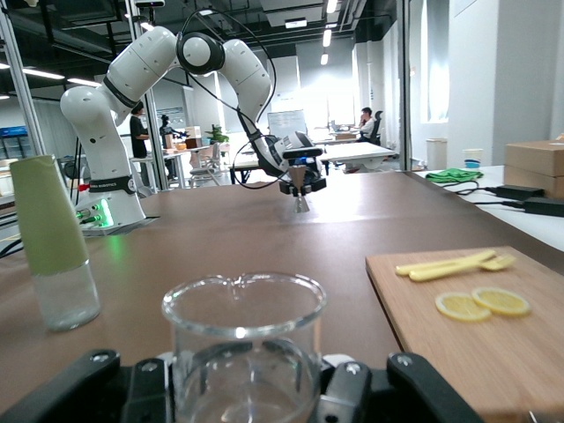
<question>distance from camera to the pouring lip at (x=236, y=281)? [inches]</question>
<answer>around 6.2 in</answer>
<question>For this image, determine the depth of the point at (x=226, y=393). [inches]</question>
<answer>around 3.8 in</answer>
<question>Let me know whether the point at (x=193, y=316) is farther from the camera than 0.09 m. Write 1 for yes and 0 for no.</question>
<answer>1</answer>
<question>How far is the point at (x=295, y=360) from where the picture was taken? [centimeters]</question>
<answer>around 11.1 cm</answer>
